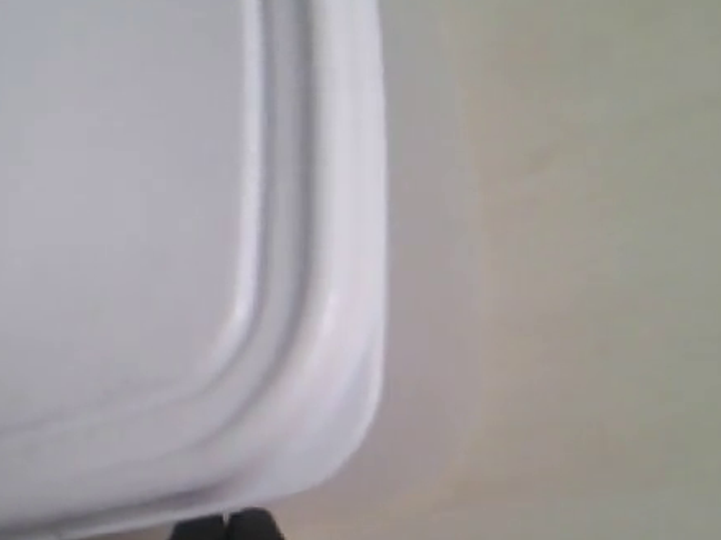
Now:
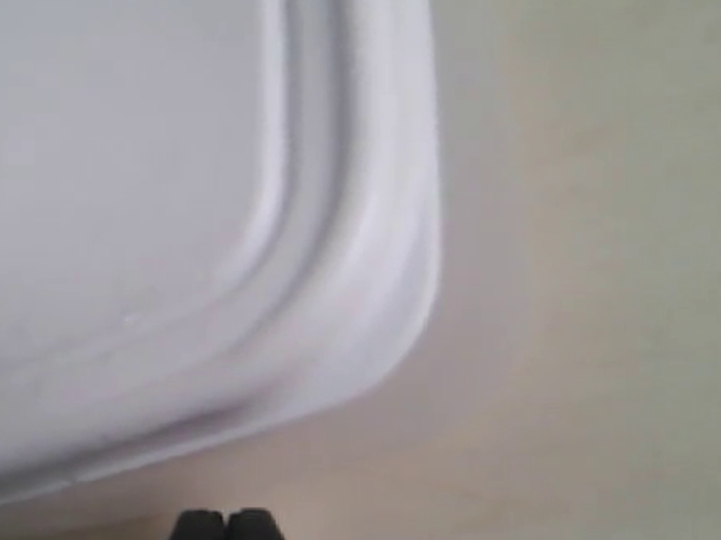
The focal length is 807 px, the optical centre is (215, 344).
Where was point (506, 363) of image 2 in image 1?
[471, 354]
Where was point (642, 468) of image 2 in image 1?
[591, 442]
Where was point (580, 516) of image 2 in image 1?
[538, 486]
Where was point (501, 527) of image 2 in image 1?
[469, 500]
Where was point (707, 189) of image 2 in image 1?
[642, 196]
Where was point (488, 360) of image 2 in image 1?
[455, 352]
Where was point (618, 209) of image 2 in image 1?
[566, 215]
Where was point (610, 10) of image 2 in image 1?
[557, 41]
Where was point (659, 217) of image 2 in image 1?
[601, 222]
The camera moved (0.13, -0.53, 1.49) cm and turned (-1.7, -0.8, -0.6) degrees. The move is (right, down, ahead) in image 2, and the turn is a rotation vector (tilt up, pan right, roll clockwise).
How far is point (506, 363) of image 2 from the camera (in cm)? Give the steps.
Match in image 1: (471, 354)
Lens distortion: small
Corrected for the turn = (471, 354) rotated by (1.7, 0.8, 0.6) degrees = (483, 333)
Parallax in y = 333 − 363 = -30 px
Pixels from centre = 333 − 344 = -11 px
Depth = (focal length × move down − pixels from centre × move ahead) ÷ parallax = (807 × (-0.53) − (-11) × 1.49) ÷ (-30) = (-427.71 − (-16.39)) ÷ (-30) = -411.32 ÷ (-30) = 13.7 cm
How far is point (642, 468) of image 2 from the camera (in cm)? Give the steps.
Match in image 1: (591, 442)
Lens distortion: small
Corrected for the turn = (591, 442) rotated by (1.7, 0.8, 0.6) degrees = (603, 422)
Parallax in y = 422 − 468 = -46 px
Pixels from centre = 422 − 344 = 78 px
Depth = (focal length × move down − pixels from centre × move ahead) ÷ parallax = (807 × (-0.53) − 78 × 1.49) ÷ (-46) = (-427.71 − 116.22) ÷ (-46) = -543.93 ÷ (-46) = 11.8 cm
